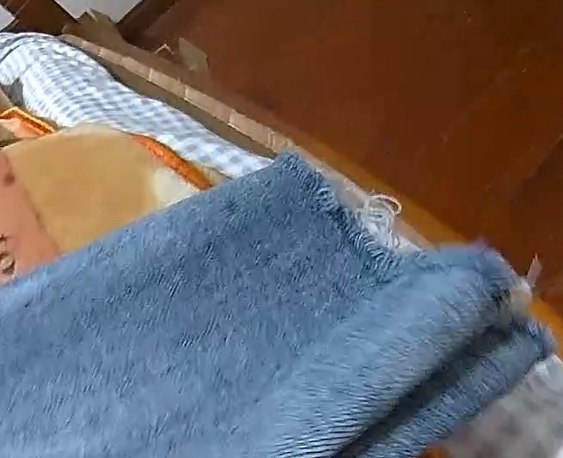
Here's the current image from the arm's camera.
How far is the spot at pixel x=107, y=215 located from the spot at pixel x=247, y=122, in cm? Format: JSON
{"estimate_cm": 24.9}
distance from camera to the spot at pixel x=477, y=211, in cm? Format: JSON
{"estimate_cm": 76.1}
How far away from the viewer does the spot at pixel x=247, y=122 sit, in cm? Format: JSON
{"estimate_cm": 44.0}
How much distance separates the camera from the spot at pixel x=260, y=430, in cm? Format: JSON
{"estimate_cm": 9.8}
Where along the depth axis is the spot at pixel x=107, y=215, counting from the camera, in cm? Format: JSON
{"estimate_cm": 21.0}
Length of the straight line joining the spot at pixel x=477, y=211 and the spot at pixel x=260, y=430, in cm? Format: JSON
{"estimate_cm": 73.1}
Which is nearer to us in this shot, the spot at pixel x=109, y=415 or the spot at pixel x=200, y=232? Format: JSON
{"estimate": "spot at pixel x=109, y=415"}
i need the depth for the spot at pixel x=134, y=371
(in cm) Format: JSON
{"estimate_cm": 12.7}
